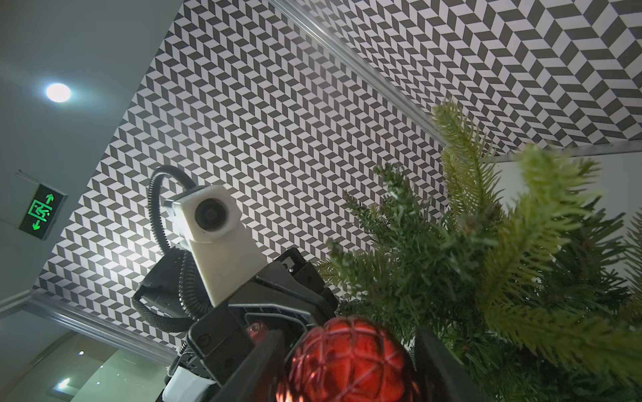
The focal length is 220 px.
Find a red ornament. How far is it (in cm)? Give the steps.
Pixel: (351, 362)
Endpoints: (292, 359), (409, 359)
Span in pixels = 409 - 292 = 117 px
True span ≈ 4.0 cm
Depth = focal length · true span / span in pixels = 220 · 4.0 / 117 = 7.5 cm
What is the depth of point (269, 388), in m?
0.074
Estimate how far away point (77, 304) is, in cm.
66.7
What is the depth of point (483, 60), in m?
0.435
